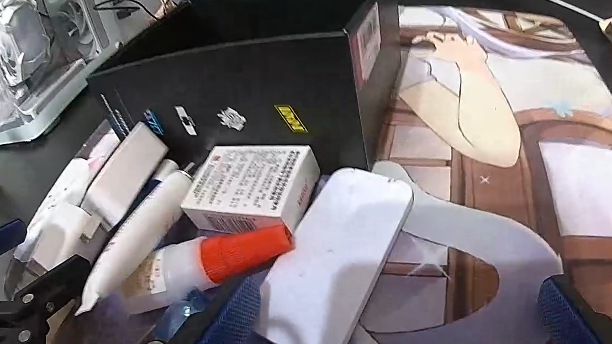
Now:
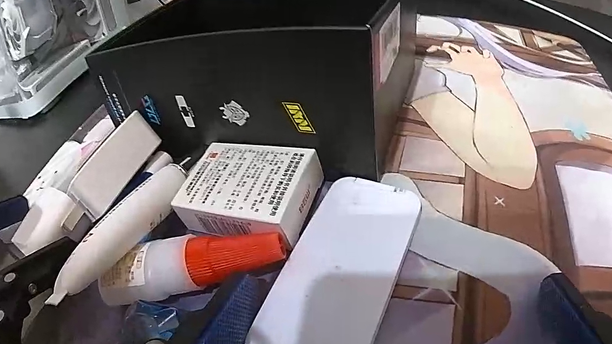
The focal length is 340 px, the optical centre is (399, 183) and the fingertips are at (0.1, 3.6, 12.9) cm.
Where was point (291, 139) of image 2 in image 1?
[287, 139]
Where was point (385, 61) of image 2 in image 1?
[367, 59]
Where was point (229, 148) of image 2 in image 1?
[230, 150]
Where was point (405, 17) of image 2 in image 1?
[387, 13]
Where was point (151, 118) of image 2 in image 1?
[155, 129]
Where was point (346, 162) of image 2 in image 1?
[340, 154]
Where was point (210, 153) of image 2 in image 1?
[213, 156]
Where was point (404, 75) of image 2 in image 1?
[391, 68]
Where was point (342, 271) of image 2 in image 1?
[340, 255]
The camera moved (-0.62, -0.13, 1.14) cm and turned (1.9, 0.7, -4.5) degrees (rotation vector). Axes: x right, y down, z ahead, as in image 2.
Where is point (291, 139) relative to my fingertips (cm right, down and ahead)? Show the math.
Match in image 1: (287, 139)
Lens distortion: small
With the camera's turn undone = (287, 139) rotated by (-1.9, -0.7, 4.5) degrees = (286, 141)
Shift in x = 286 - 291 = -5 px, too small to triangulate
Estimated depth ≈ 14.6 cm
Right of the camera ≈ -4.8 cm
Down from the camera ≈ -1.9 cm
From the fingertips = (right, down, depth) - fingertips = (-4.8, -1.9, 14.6) - (0.1, 3.6, 12.9) = (-4.9, -5.5, 1.7) cm
Would closing now pinch that exact spot? no
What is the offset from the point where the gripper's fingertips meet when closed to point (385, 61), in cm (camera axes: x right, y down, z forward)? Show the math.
Match in image 1: (367, 59)
Lens distortion: too large to triangulate
Estimated depth ≈ 13.5 cm
Right of the camera ≈ -0.6 cm
Down from the camera ≈ -5.1 cm
From the fingertips = (right, down, depth) - fingertips = (-0.6, -5.1, 13.5) - (0.1, 3.6, 12.9) = (-0.7, -8.7, 0.6) cm
Would closing now pinch that exact spot? no
